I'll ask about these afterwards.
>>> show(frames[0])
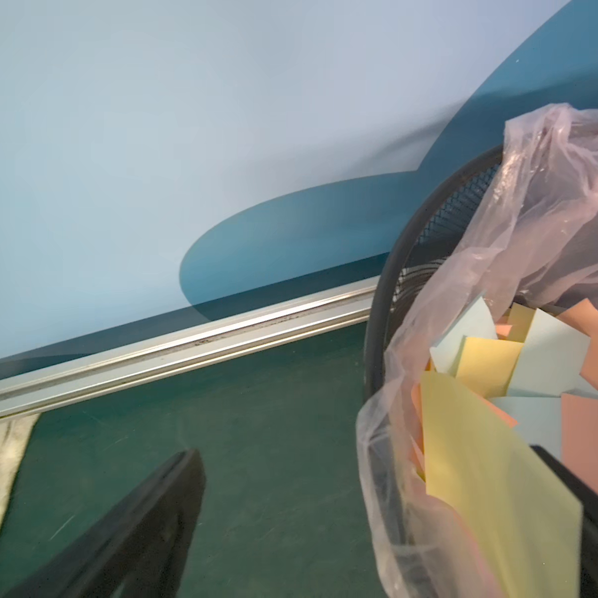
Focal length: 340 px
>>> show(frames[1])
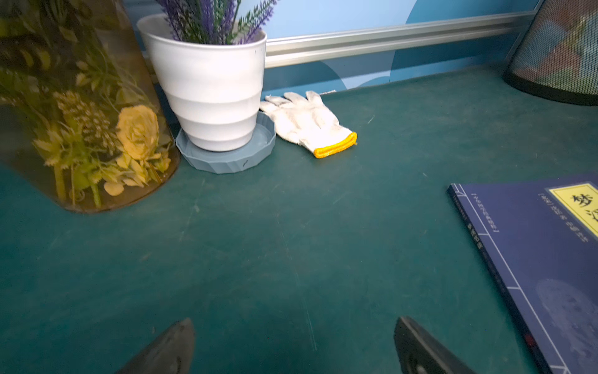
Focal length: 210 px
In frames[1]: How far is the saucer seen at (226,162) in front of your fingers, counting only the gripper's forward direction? 0.163 metres.
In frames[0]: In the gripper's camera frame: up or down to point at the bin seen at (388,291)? Up.
